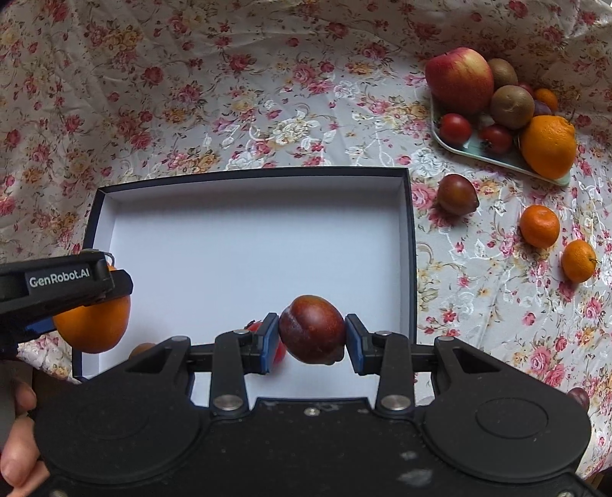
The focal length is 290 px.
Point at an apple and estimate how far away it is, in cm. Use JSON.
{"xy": [459, 78], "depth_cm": 20.8}
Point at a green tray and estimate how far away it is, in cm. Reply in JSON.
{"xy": [497, 160], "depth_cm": 24.0}
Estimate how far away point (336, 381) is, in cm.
20.9
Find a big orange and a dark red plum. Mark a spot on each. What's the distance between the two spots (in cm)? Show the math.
Big orange: at (549, 147), depth ≈ 18.7 cm
Dark red plum: at (312, 330), depth ≈ 11.9 cm
Difference across the image ≈ 25.9 cm
Depth difference = 18.7 - 11.9 = 6.8 cm
Distance = sqrt(difference across the image^2 + depth difference^2) = sqrt(25.9^2 + 6.8^2) = 26.8 cm
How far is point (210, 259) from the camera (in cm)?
24.8
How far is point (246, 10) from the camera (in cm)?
23.2
